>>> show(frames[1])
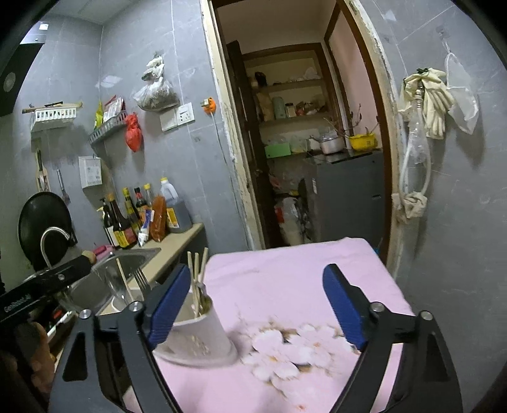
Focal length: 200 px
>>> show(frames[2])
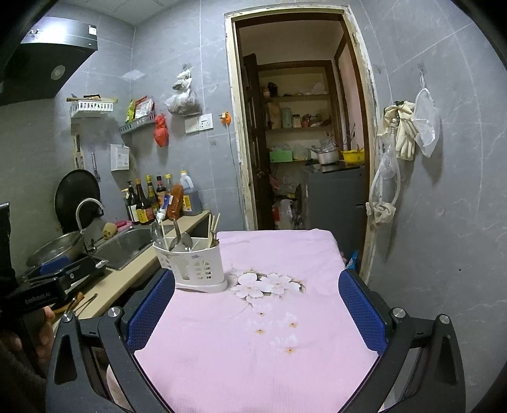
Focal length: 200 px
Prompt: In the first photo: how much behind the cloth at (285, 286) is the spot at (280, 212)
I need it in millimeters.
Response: Something like 1341 mm.

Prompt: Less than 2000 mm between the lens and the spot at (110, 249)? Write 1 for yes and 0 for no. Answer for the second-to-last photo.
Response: 1

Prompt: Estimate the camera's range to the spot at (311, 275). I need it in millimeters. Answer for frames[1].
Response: Estimated at 414 mm.

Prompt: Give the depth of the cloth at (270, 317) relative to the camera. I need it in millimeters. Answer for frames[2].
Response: The camera is 365 mm from the cloth at (270, 317).

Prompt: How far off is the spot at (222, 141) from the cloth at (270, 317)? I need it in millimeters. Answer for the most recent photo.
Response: Around 893 mm, point to point.

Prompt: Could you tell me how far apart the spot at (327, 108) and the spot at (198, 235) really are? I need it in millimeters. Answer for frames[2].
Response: They're about 1986 mm apart.

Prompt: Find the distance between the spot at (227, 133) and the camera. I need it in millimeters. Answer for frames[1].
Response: That's 752 mm.

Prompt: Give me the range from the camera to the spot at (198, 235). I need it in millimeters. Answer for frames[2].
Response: It's roughly 1197 mm from the lens.

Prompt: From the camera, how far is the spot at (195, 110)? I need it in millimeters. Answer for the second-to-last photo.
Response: Maybe 725 mm.

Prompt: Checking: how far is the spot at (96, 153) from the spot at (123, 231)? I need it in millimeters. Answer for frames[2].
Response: Around 493 mm.

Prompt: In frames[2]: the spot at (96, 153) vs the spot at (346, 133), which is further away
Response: The spot at (346, 133) is further away.

